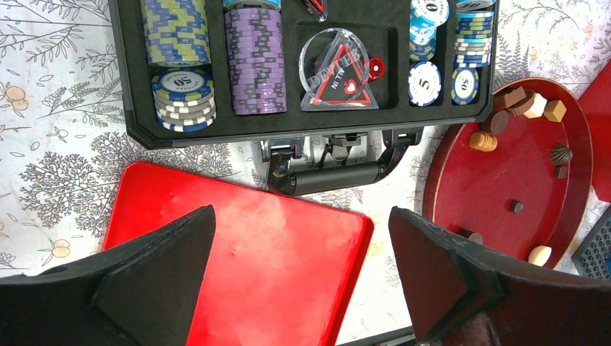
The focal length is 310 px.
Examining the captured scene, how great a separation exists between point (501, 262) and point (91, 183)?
0.898 feet

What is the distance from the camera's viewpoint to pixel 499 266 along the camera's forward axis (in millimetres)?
76

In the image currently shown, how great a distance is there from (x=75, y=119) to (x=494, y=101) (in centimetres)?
42.9

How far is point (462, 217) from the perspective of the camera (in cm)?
39.8

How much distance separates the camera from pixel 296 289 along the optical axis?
0.331 meters

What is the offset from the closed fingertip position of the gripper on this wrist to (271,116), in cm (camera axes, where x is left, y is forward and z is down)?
(2.4, 8.5, -6.4)

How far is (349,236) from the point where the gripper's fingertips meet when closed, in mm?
204

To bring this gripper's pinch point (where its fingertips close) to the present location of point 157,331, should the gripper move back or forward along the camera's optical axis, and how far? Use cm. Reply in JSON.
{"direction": "back", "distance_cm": 5.7}

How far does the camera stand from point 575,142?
1.459 feet

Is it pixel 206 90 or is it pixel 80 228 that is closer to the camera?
pixel 206 90

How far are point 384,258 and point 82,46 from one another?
351mm

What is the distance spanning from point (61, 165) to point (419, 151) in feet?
1.119

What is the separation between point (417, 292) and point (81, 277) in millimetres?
104

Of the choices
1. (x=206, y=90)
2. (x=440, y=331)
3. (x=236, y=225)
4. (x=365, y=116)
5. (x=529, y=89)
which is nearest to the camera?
(x=440, y=331)

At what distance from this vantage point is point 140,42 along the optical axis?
19.5 cm

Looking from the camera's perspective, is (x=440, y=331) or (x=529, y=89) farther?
(x=529, y=89)

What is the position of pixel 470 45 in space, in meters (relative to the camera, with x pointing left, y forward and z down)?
(-0.149, 0.281, -0.120)

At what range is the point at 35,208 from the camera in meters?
0.232

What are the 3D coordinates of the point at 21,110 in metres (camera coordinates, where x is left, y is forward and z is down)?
(0.203, 0.218, -0.047)

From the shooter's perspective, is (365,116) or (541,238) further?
(541,238)

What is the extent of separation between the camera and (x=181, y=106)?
20.1 cm

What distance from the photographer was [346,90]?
0.251 m

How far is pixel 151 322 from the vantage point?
3.51 inches

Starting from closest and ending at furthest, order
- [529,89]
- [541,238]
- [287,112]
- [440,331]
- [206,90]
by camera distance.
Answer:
[440,331], [206,90], [287,112], [529,89], [541,238]

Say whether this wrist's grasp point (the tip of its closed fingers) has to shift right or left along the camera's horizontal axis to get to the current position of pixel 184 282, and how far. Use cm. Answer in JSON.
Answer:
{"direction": "left", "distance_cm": 4.3}

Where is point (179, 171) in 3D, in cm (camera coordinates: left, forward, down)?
(10.7, 25.8, -0.4)

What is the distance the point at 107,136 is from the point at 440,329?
10.12 inches
